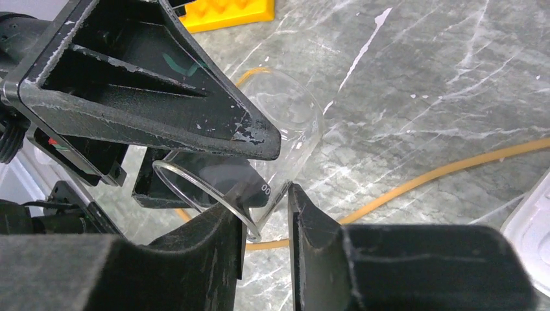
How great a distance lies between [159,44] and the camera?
4.69 inches

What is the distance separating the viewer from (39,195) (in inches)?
19.62

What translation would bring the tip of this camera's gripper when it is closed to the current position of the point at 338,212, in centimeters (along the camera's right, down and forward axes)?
(6.7, 4.2, 14.4)

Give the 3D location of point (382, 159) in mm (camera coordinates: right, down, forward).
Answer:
(103, 5, 282)

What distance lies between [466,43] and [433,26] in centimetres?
3.4

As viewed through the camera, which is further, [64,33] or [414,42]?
[414,42]

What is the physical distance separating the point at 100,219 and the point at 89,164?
0.369 meters

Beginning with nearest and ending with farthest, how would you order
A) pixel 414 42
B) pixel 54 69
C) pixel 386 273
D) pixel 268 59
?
1. pixel 386 273
2. pixel 54 69
3. pixel 414 42
4. pixel 268 59

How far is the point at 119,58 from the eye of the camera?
0.372ft

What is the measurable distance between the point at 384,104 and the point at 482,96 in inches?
3.31

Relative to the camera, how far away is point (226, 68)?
368 millimetres

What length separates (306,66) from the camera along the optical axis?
32.4 centimetres

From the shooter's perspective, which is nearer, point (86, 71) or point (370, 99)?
point (86, 71)

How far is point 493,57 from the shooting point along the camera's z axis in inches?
9.93

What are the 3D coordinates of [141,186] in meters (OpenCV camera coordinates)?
(-0.077, 0.018, 0.156)

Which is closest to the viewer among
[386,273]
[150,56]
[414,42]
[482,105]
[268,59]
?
[386,273]

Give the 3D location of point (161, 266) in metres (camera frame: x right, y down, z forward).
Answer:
(-0.019, 0.018, 0.045)

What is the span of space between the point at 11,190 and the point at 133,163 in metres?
0.333

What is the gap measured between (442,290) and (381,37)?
1.019 ft

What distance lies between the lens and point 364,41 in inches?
11.83

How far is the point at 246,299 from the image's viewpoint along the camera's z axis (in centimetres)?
32.5

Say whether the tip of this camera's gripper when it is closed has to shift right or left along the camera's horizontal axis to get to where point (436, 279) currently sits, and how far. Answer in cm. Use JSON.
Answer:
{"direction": "right", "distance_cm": 2.3}

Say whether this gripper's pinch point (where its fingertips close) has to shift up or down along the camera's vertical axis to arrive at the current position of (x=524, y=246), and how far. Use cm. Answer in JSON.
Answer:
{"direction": "down", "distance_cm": 5.4}

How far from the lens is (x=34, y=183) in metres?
0.507

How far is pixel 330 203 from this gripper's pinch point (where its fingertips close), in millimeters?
164

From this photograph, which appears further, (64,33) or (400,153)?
(400,153)
